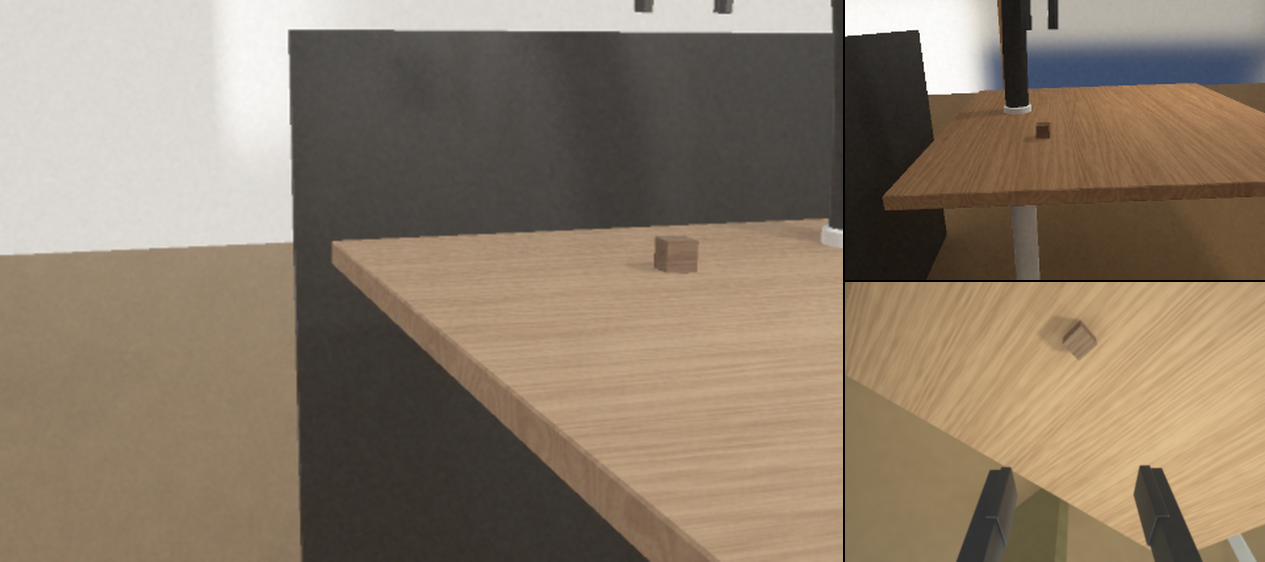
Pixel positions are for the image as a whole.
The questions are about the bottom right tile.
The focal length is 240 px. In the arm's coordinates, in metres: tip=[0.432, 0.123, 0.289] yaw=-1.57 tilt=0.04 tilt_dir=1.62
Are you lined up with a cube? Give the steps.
Cube: at (1080, 340)
Spot straight below the gripper: (1077, 349)
Offset right in the picture ≈ 0.003 m
Offset up in the picture ≈ 0.012 m
Picture right, in the arm's axes = (cos(yaw), sin(yaw)) = (cos(-1.57), sin(-1.57)) = (0.001, -1.000)
Picture up, in the arm's axes = (-sin(yaw), cos(yaw)) = (1.000, 0.001)
Move = offset right × picture right + offset up × picture up = 0.003 × (0.001, -1.000) + 0.012 × (1.000, 0.001) = (0.012, -0.003) m
Target = tip + move = (0.432, 0.123) + (0.012, -0.003) = (0.444, 0.120) m
Length of the move = √(0.012² + (-0.003)²) = 0.012 m
Lined up (within 0.02 m)? 0.012 < 0.02, so yes
